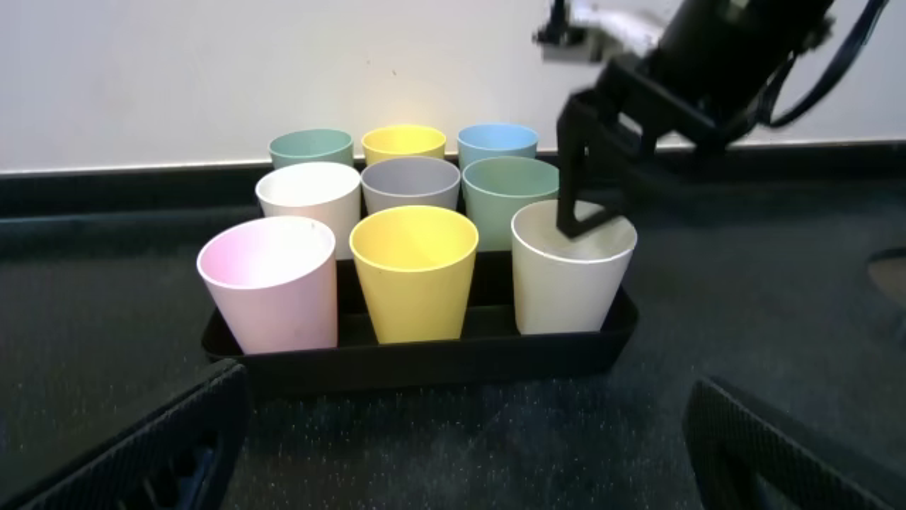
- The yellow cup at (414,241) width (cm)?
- Roughly 6.4 centimetres.
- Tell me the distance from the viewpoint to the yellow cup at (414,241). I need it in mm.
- I'd say 301 millimetres.
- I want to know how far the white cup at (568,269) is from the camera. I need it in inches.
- It's 10.1 inches away.
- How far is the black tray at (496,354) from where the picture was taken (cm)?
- 27.5 centimetres or so.
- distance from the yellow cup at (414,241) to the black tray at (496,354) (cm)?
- They're about 8.9 centimetres apart.
